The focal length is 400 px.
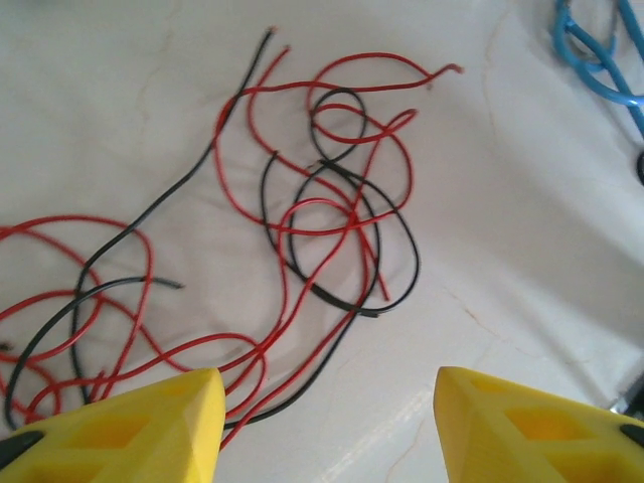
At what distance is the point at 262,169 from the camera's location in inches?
10.48

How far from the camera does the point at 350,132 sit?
11.45 inches

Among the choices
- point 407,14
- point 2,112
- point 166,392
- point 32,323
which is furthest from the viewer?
point 407,14

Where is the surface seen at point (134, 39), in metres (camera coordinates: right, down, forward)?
(-0.127, -0.136, 0.265)

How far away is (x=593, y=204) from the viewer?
13.17 inches

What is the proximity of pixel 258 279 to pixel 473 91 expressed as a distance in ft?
0.784

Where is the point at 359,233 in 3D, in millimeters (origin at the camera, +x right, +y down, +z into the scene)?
(25, -5, 271)

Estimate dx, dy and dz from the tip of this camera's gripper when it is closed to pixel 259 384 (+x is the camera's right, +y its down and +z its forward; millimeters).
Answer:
(-38, 47, 131)

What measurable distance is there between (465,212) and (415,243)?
0.053 m

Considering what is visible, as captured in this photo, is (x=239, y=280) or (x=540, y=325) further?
(x=540, y=325)

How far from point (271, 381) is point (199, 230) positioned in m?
0.102

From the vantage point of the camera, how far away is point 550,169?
33.1 centimetres

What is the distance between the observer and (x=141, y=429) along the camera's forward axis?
0.071 metres

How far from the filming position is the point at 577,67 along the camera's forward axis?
35.7 cm

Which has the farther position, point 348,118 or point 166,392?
point 348,118

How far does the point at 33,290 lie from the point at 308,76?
0.734 ft

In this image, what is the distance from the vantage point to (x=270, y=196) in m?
0.263

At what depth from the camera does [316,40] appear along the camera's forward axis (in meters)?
0.302

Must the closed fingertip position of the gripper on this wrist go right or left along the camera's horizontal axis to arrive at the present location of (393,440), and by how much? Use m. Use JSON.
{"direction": "right", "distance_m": 0.043}

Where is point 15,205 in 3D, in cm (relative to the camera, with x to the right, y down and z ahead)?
(-17.5, -2.0, 22.3)

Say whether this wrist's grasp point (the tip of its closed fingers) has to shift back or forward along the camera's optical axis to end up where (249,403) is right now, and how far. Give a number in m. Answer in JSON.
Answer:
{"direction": "forward", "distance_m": 0.132}

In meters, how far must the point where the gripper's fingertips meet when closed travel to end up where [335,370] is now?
0.160

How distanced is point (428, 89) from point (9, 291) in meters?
0.314

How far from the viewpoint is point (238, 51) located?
0.928ft

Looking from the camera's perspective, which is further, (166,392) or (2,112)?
(2,112)

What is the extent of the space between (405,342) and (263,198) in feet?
0.437

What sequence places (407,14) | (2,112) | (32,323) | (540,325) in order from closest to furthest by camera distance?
(32,323), (2,112), (540,325), (407,14)
